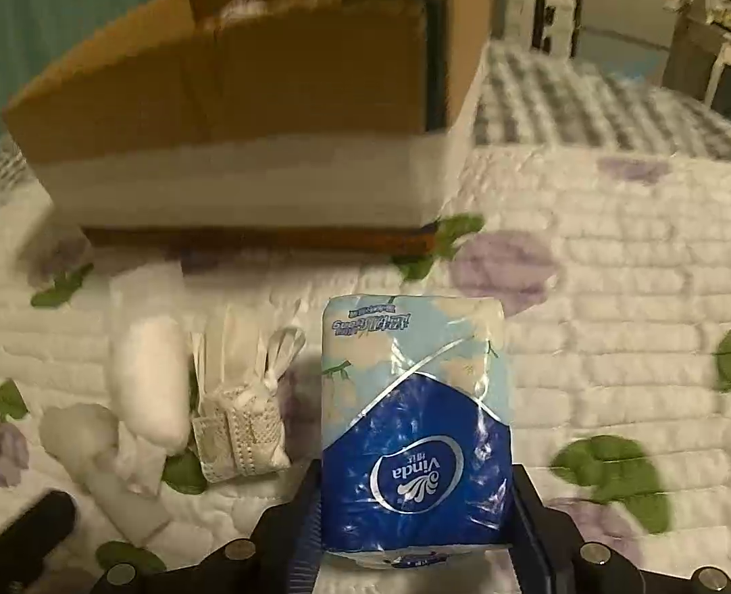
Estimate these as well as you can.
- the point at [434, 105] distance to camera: 12 centimeters
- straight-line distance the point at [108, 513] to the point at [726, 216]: 31 centimeters
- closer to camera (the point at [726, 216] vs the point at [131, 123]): the point at [131, 123]
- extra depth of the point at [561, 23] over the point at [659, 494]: 106 centimeters
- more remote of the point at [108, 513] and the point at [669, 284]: the point at [669, 284]
